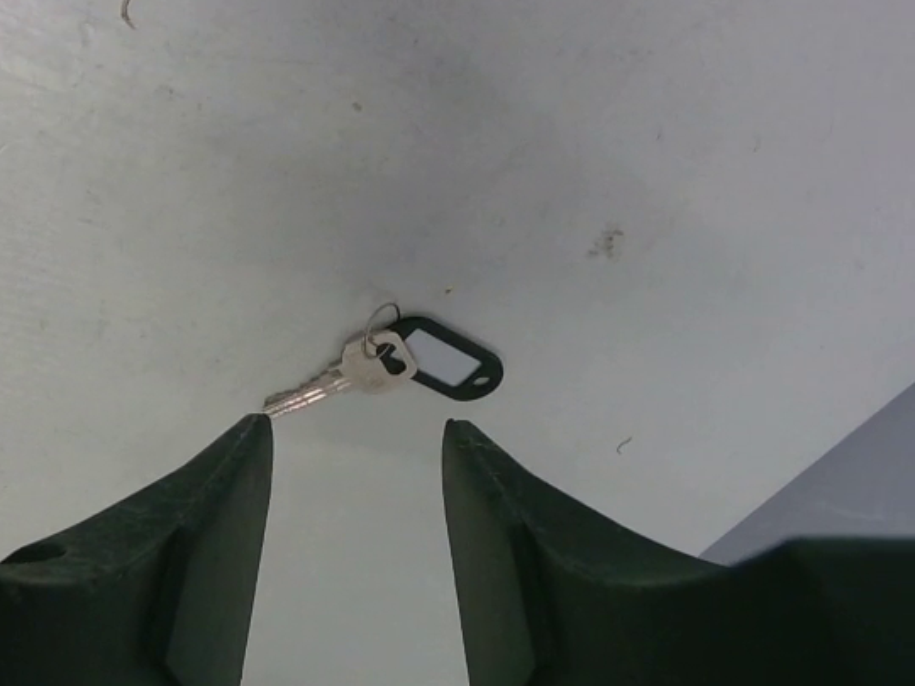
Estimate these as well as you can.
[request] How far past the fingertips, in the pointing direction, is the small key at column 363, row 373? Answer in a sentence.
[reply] The fingertips would draw level with the small key at column 363, row 373 after a forward move of 49 millimetres.
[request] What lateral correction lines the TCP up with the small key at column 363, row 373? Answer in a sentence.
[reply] The left-right offset of the small key at column 363, row 373 with respect to the end effector is 1 millimetre to the right.
